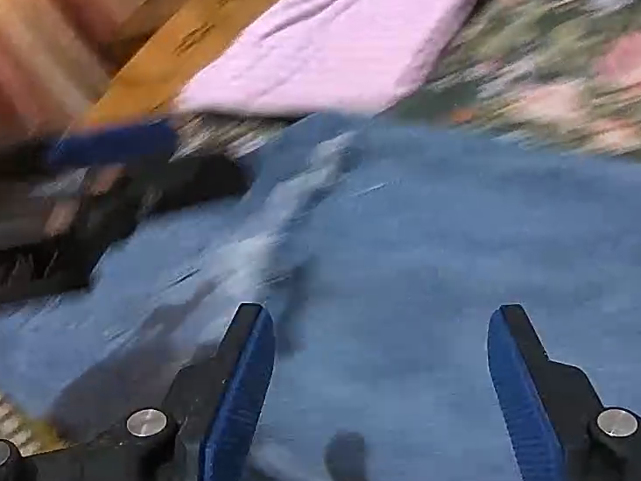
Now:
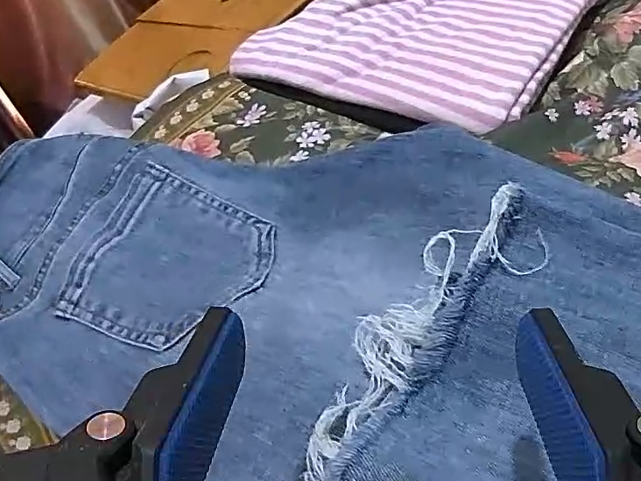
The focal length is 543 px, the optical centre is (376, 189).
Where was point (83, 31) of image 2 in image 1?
[70, 104]
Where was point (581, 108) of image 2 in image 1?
[479, 69]
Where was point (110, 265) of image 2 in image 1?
hidden
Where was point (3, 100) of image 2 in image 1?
hidden
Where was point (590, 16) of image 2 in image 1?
out of view
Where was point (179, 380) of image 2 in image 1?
on the gripper
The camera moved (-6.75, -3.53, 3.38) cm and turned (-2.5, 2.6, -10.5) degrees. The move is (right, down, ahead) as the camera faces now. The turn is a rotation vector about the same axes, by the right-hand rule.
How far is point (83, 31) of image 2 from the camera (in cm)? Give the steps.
In image 1: (70, 104)
Lens distortion: too large to triangulate
Depth ≈ 144.8 cm
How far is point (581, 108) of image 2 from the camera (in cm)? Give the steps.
In image 1: (479, 69)
Lens distortion: too large to triangulate
Depth ≈ 35.9 cm
